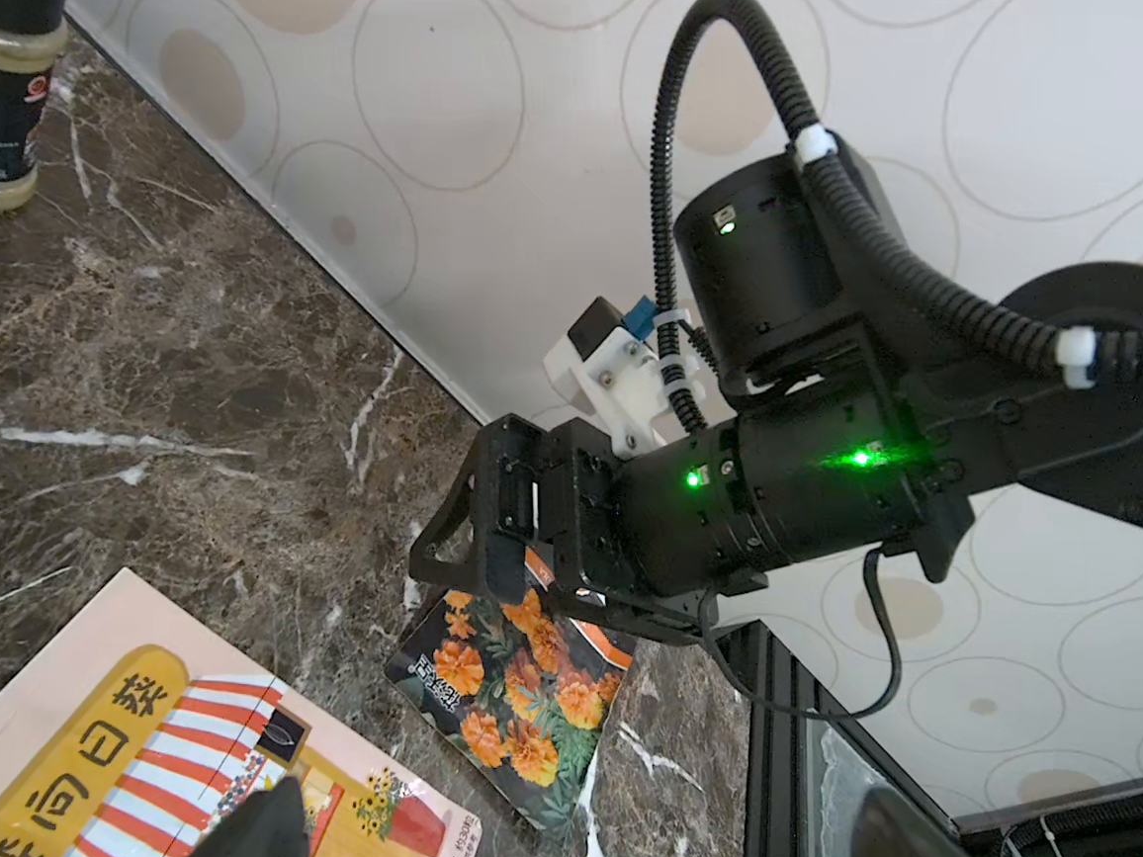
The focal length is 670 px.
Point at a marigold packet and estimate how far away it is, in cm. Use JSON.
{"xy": [509, 674], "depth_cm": 33.2}
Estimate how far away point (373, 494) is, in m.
0.33
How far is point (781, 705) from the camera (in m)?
0.49
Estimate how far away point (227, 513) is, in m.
0.28
